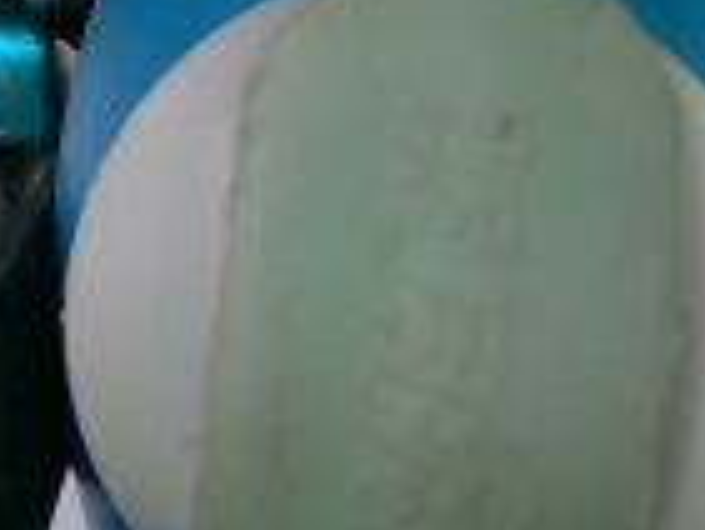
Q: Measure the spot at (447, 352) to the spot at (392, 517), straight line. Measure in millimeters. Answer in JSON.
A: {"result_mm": 10}
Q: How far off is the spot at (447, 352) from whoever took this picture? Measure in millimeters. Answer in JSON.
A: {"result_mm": 63}
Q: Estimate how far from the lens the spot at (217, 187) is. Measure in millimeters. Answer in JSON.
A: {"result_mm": 64}
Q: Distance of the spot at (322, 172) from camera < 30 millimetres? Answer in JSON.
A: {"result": false}
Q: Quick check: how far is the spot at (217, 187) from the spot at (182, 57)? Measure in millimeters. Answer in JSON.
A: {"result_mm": 14}
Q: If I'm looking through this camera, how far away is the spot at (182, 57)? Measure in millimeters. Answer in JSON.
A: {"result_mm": 73}
